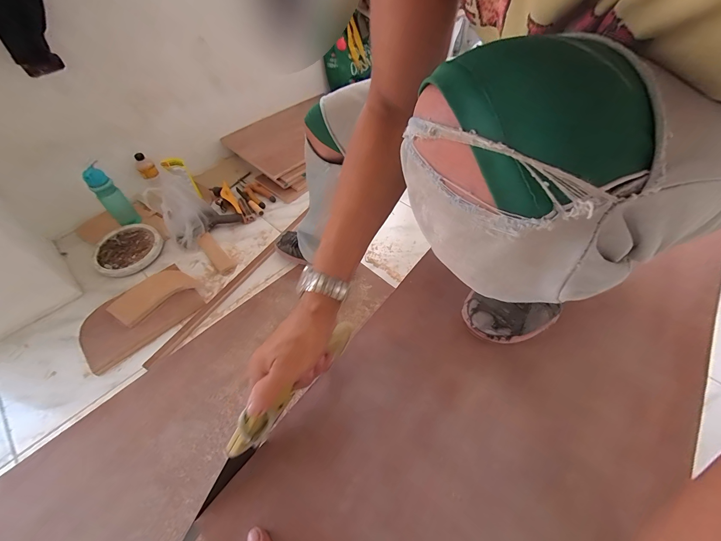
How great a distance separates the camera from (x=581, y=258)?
0.537 ft

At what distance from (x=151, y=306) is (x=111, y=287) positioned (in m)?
0.16

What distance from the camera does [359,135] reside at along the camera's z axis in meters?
0.35

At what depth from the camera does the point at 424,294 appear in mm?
519

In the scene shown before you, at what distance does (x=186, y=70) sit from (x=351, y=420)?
138.2cm

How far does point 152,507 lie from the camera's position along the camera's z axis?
61.0 centimetres

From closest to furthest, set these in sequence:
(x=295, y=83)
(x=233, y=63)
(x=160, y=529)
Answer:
(x=160, y=529), (x=233, y=63), (x=295, y=83)

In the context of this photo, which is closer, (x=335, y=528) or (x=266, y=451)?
(x=335, y=528)

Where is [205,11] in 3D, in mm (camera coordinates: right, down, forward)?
(-579, -965, 1185)

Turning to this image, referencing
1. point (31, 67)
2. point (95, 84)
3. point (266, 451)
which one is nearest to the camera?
point (266, 451)

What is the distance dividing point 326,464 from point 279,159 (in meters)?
1.10

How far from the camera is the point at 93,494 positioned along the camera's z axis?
0.62m

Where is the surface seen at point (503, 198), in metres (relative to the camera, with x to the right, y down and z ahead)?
(0.069, -0.035, 0.154)

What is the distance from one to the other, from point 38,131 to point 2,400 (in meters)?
0.90

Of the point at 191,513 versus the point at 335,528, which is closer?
the point at 335,528

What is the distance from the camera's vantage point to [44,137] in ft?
3.65

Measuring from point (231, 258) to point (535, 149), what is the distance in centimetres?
101.6

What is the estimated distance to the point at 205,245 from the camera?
3.451 ft

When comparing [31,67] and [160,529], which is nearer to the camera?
[160,529]

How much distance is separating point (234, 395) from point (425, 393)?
51.8 cm

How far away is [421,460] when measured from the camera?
0.37 meters

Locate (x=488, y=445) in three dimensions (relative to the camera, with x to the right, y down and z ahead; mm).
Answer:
(154, 211, 383)

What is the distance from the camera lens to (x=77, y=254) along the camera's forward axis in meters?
1.06
